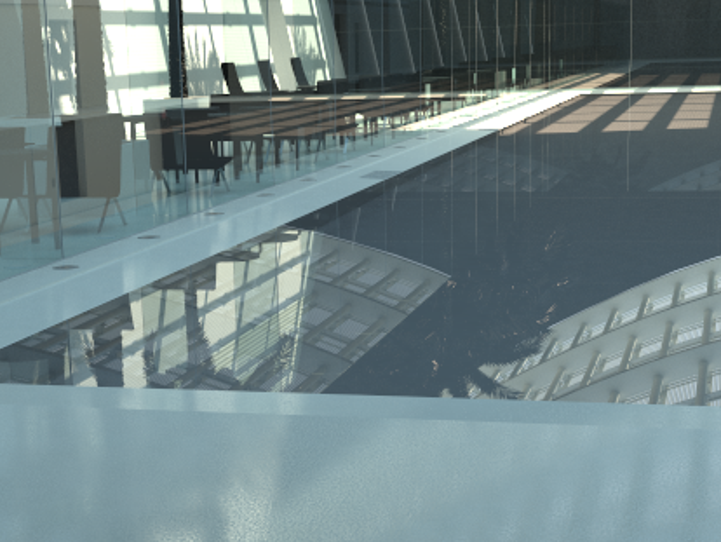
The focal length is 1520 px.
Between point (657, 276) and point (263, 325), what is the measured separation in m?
2.93

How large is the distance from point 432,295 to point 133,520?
490 centimetres

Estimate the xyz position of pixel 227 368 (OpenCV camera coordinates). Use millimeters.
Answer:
(-677, 497, 7673)

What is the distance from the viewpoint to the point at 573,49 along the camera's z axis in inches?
1670

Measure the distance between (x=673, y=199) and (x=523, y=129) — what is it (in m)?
11.7

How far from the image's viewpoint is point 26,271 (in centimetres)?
1091

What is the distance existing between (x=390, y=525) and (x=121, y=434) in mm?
1671

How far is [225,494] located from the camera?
17.5ft

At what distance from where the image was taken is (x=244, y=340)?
27.5 ft

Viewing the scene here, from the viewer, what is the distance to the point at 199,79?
14554 mm

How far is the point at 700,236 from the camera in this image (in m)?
12.2

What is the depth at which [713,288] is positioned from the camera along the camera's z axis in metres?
9.74

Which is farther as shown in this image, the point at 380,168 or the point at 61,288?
the point at 380,168

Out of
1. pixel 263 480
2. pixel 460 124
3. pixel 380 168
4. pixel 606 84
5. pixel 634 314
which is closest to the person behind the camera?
pixel 263 480

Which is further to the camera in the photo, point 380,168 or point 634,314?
point 380,168

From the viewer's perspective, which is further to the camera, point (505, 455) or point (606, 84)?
point (606, 84)

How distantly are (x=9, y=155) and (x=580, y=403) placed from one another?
17.7 feet

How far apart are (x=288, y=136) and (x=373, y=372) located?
10253 mm

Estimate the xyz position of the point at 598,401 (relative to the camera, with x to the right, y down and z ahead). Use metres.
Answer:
(1.06, 0.59, 6.79)

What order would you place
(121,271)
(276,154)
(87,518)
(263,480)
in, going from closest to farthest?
(87,518) < (263,480) < (121,271) < (276,154)

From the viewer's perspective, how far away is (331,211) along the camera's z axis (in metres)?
14.7

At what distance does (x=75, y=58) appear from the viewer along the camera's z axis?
38.6 feet

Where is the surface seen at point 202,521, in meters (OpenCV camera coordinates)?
(-0.53, 0.84, 5.02)
